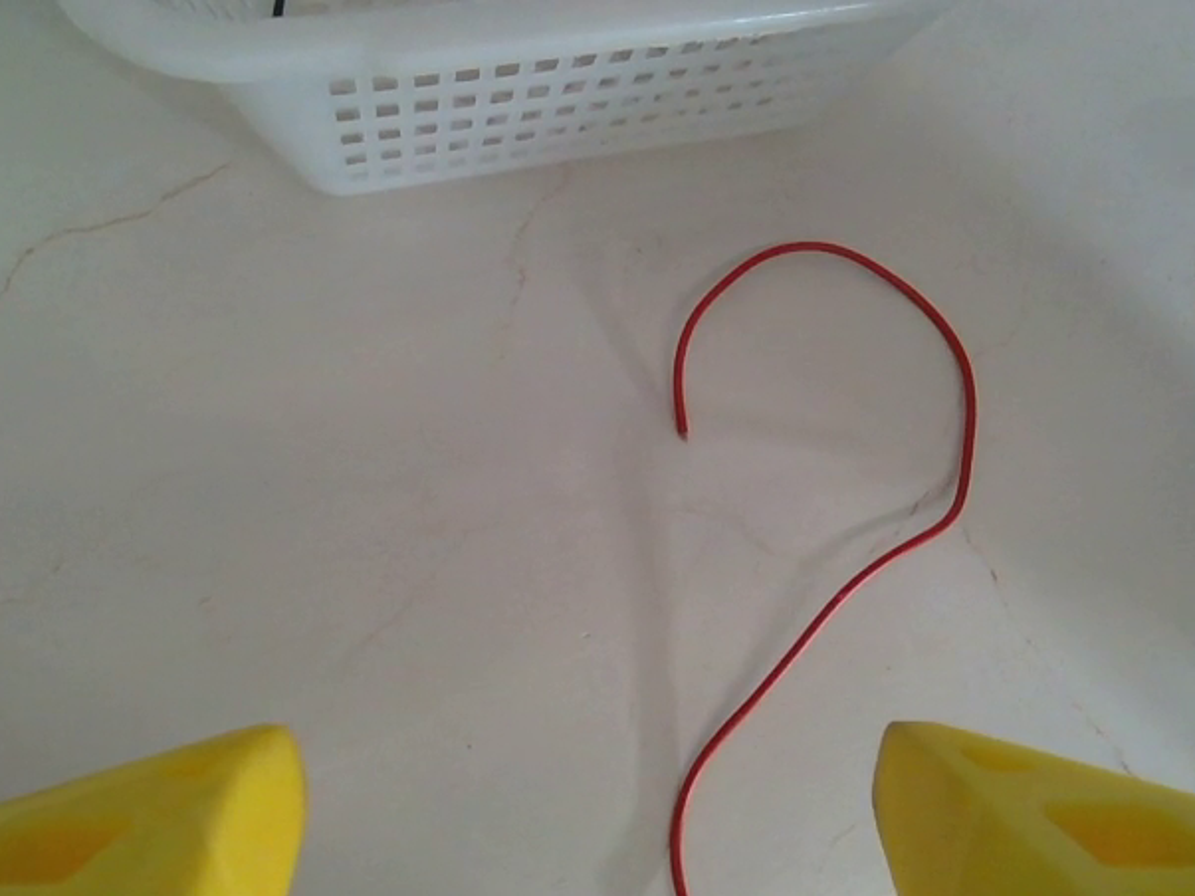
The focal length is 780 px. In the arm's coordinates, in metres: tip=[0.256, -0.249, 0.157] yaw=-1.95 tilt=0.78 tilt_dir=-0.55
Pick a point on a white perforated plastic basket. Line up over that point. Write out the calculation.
White perforated plastic basket: at (379, 94)
Spot straight below the gripper: (509, 745)
Offset right in the image ≈ -0.040 m
Offset up in the image ≈ 0.155 m
Image right, in the arm's axes = (cos(yaw), sin(yaw)) = (cos(-1.95), sin(-1.95)) = (-0.370, -0.929)
Image up, in the arm's axes = (-sin(yaw), cos(yaw)) = (0.929, -0.370)
Move = offset right · image right + offset up · image up = -0.040 · (-0.370, -0.929) + 0.155 · (0.929, -0.370) = (0.159, -0.020) m
Target = tip + move = (0.256, -0.249) + (0.159, -0.020) = (0.415, -0.269) m
Length of the move = √(0.159² + (-0.020)²) = 0.160 m
Lined up to begin with (within 0.02 m)? 0.160 ≥ 0.02, so no
